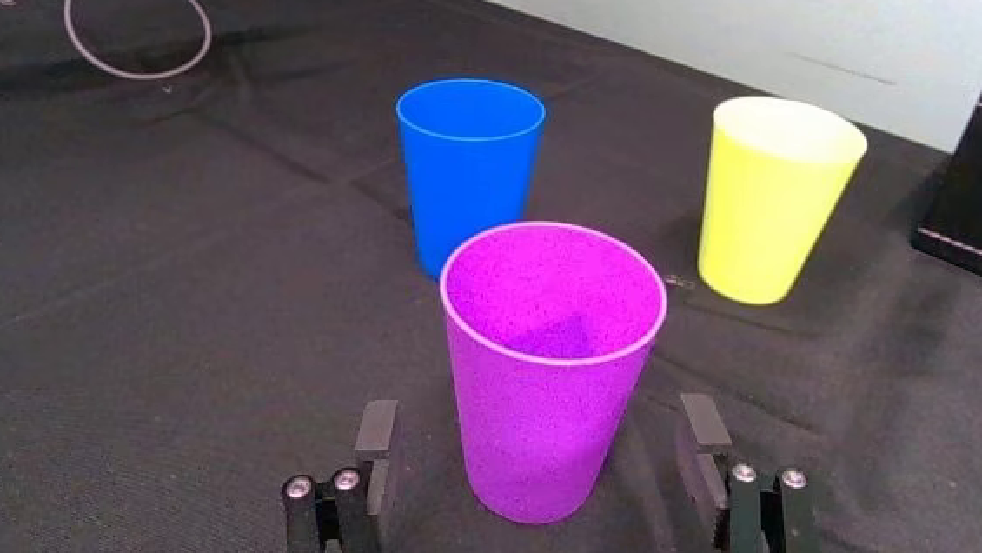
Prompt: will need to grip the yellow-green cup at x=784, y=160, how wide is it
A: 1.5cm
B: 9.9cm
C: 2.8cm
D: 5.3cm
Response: D

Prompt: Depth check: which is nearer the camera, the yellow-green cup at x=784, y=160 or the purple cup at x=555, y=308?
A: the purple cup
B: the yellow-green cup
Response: A

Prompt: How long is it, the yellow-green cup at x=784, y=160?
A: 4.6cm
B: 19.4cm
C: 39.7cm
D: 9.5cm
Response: D

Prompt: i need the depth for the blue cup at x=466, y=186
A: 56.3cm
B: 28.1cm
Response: B

